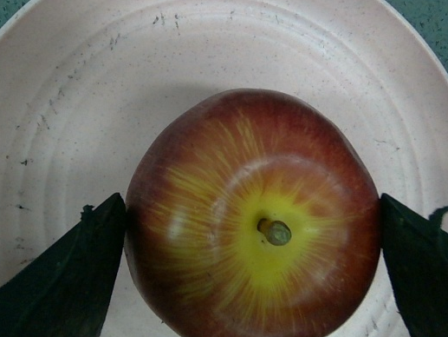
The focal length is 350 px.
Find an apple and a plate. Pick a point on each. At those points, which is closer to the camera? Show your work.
Apple: at (253, 234), depth ≈ 8.6 cm
Plate: at (160, 25), depth ≈ 15.4 cm
Compare the depths: 8.6 < 15.4
Closer to the camera: apple
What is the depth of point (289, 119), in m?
0.09
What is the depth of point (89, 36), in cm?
14.3
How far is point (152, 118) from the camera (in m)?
0.15
